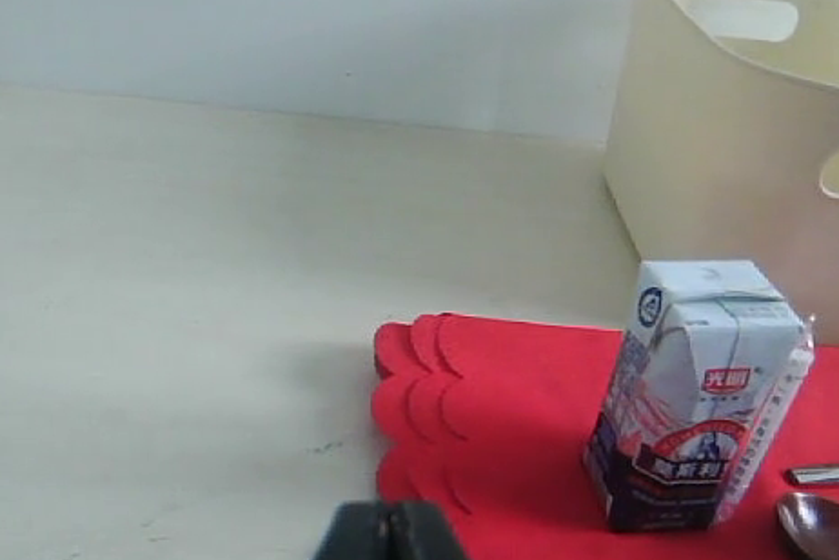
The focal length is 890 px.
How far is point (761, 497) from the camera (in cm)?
37.2
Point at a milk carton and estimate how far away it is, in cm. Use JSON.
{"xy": [714, 359], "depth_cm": 29.6}
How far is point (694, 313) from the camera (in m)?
0.295
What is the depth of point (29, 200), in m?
0.538
